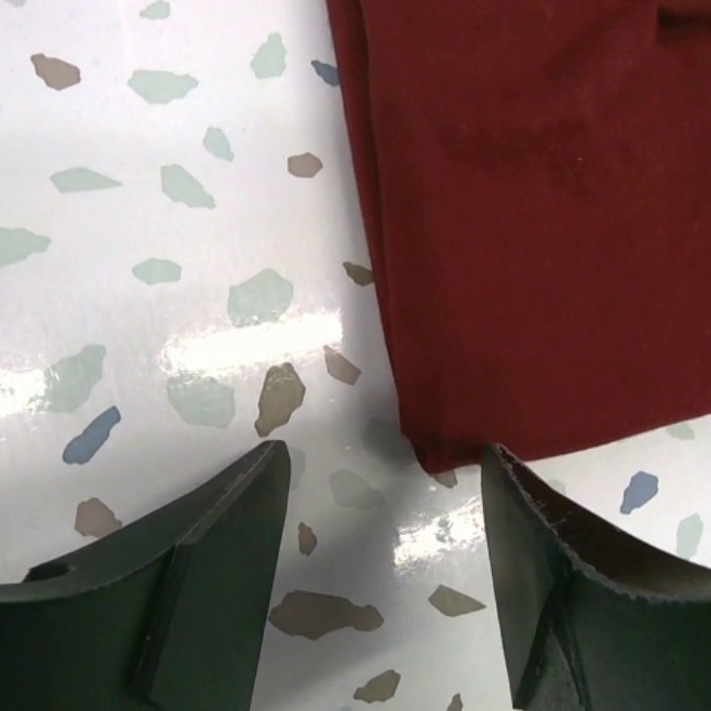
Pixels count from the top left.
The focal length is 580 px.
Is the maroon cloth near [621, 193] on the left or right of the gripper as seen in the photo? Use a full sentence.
To reach the maroon cloth, the hand has to go right.
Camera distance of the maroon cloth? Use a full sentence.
The range from the camera to the maroon cloth is 8.0 in.
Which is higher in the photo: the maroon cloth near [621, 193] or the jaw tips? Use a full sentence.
In the photo, the maroon cloth near [621, 193] appears higher than the jaw tips.
